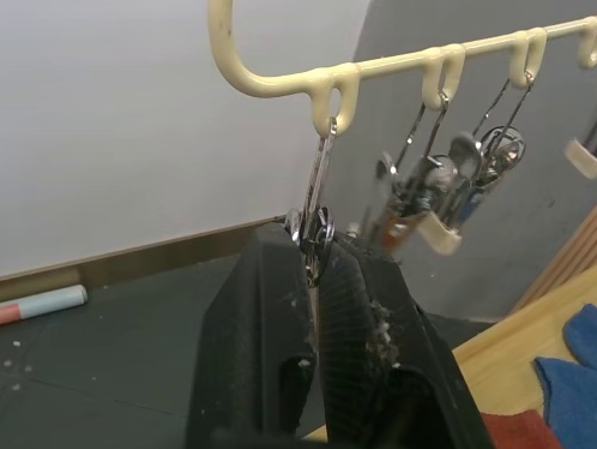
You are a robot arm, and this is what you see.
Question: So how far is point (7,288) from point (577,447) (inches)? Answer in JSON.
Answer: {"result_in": 40.8}

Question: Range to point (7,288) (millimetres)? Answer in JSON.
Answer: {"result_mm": 966}

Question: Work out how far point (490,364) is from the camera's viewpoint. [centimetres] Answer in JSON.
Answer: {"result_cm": 35.2}

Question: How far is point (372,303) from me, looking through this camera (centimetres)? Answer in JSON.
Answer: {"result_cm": 7.1}

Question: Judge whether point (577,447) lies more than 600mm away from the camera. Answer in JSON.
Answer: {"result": false}

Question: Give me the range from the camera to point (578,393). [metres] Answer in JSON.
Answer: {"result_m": 0.337}

